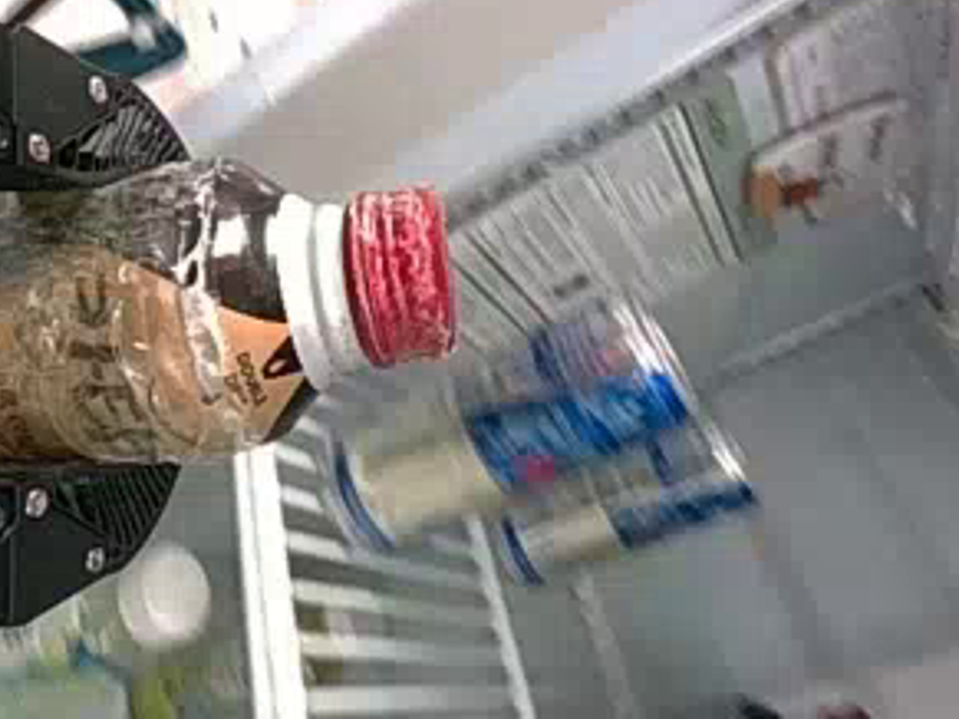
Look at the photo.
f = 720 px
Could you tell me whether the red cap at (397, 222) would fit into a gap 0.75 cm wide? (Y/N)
N.
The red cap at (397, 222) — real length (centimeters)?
About 3 cm.
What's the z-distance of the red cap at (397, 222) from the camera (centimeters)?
About 12 cm.
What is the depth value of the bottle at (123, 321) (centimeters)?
About 12 cm.
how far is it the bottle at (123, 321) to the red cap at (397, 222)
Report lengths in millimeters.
About 49 mm.
